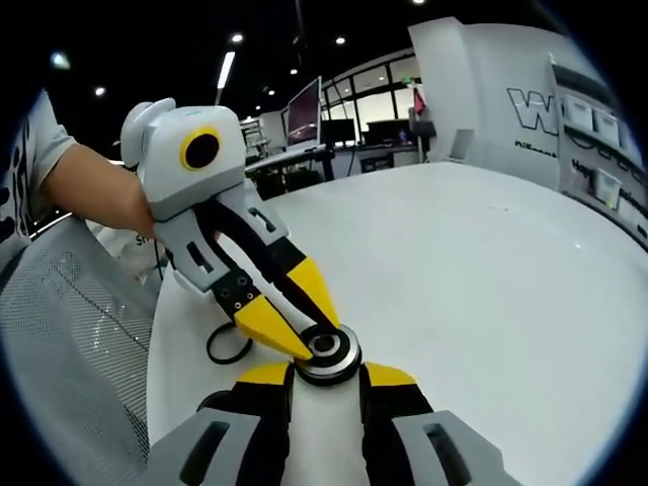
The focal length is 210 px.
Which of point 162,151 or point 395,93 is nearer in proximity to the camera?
point 162,151

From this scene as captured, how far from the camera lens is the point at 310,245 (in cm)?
27.5

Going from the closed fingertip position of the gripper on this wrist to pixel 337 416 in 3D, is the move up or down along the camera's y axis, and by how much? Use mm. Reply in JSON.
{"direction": "down", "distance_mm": 29}

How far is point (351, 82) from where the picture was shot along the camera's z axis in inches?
114.50

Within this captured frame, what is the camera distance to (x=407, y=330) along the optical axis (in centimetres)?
14.2

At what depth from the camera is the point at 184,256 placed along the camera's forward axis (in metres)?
0.11

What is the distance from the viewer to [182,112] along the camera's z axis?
0.278 feet

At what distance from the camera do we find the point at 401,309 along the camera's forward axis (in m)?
0.16

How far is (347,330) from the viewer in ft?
0.42

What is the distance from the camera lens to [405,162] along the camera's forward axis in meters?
1.89

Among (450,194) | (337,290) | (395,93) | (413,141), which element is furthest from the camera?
(395,93)

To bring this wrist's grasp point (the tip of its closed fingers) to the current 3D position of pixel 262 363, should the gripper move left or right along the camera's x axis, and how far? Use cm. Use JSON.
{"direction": "left", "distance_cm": 5.0}

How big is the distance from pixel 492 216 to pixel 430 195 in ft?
0.44

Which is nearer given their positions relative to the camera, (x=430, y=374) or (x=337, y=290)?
(x=430, y=374)

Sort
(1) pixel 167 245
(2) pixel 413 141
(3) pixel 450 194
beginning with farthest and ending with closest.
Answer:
1. (2) pixel 413 141
2. (3) pixel 450 194
3. (1) pixel 167 245

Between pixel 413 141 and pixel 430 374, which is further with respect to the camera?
pixel 413 141

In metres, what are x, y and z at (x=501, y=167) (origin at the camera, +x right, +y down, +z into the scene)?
(1.410, -0.727, 1.190)

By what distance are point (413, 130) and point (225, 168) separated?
2315 millimetres

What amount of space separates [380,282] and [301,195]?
373 millimetres

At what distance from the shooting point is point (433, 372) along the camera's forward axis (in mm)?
109

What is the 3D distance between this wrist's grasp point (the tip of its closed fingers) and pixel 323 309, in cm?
3.1

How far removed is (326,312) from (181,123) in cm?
14.3

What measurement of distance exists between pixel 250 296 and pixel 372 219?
0.807ft

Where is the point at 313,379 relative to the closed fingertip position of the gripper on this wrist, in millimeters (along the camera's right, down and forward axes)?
(-12, 9, -14)

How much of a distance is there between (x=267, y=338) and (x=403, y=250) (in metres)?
0.18

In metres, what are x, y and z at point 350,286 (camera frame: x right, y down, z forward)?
(0.022, 0.026, 0.195)

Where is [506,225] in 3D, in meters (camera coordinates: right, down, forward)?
(0.273, -0.049, 0.239)
